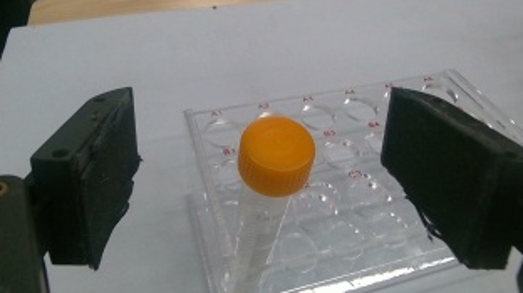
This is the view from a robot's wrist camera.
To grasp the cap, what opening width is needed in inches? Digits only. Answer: 0.7
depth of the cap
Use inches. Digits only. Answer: 3.8
